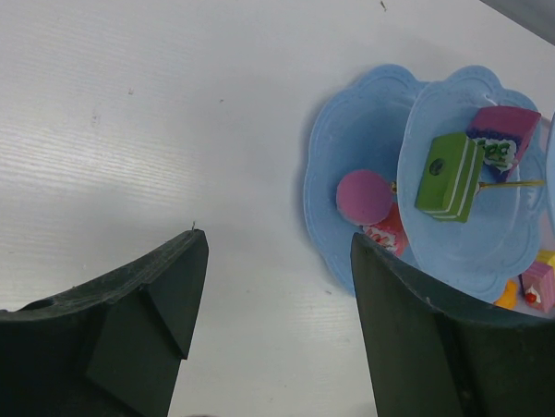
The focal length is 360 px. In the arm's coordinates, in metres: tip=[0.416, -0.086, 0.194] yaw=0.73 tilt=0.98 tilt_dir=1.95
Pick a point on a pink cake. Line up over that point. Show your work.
Pink cake: pixel (503, 129)
Going straight down, the gripper lands at: (188, 217)
Gap right in the picture ≈ 0.230 m
Gap up in the picture ≈ 0.075 m
Picture right, in the arm's axes = (cos(yaw), sin(yaw)) = (cos(0.73), sin(0.73)) = (0.745, 0.667)
Picture up, in the arm's axes = (-sin(yaw), cos(yaw)) = (-0.667, 0.745)
Move = gap right × picture right + gap up × picture up = 0.230 × (0.745, 0.667) + 0.075 × (-0.667, 0.745) = (0.121, 0.209) m
Goal = tip + move = (0.416, -0.086) + (0.121, 0.209) = (0.537, 0.123) m
Distance to move = √(0.121² + 0.209²) = 0.241 m
Lined up to begin with (within 0.02 m)? 0.241 ≥ 0.02, so no
